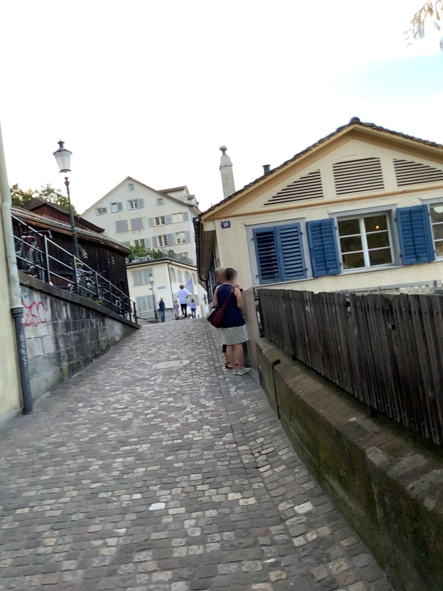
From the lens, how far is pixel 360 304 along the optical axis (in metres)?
2.44

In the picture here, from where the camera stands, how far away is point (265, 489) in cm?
326

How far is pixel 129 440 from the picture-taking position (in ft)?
15.1

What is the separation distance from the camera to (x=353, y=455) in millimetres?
2447

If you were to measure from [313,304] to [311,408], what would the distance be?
686mm

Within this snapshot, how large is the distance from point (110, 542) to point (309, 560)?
44.7 inches

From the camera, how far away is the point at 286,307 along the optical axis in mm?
4176

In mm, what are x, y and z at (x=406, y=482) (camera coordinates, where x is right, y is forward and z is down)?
(716, 1886, 745)

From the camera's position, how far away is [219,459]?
391 cm

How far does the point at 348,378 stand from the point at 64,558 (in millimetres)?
1875

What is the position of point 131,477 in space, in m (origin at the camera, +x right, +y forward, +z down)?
(-0.68, 3.71, 1.43)

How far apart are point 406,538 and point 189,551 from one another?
1.24m

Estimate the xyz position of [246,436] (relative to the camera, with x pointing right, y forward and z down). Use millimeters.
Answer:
(237, 4383, 1319)

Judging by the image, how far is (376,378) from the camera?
2.39 m

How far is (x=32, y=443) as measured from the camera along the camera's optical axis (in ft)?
15.8

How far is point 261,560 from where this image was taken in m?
2.49
